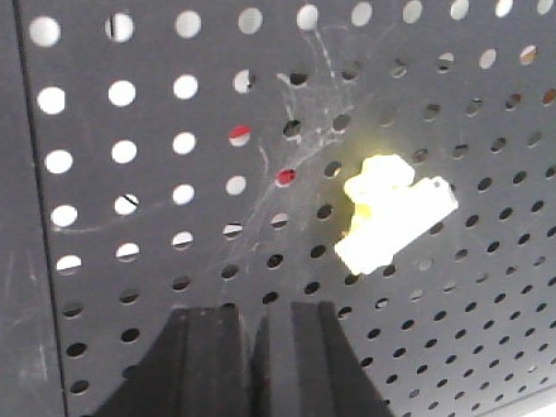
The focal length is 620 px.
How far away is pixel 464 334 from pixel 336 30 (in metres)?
0.164

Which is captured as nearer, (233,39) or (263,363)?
(263,363)

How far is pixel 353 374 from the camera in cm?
9.2

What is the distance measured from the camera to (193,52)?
151 mm

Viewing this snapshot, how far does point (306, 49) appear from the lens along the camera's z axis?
16.4cm

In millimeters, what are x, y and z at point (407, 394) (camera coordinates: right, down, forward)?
(57, 83, 284)

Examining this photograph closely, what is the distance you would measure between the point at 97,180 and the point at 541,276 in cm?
20.2

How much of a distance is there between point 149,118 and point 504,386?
9.72 inches

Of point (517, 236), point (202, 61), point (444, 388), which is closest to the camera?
point (202, 61)

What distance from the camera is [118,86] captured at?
0.483 feet

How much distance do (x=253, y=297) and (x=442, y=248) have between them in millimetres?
76

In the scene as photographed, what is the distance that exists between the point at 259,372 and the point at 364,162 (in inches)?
4.36

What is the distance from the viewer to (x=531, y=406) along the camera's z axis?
1.160 ft

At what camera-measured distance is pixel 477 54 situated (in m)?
0.191

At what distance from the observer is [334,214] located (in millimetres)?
202

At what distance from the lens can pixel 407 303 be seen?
9.66 inches

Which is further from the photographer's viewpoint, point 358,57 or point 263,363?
point 358,57

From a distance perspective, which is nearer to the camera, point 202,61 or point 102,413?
point 102,413

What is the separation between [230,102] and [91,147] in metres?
0.037

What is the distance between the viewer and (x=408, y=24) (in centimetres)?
17.4

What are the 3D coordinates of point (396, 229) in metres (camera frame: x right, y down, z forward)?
(0.036, 0.006, 0.192)

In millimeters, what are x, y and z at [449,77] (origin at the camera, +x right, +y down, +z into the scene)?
(52, -40, 191)

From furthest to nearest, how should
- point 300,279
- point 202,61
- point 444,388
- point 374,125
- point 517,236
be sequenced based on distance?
point 444,388 > point 517,236 > point 300,279 > point 374,125 > point 202,61
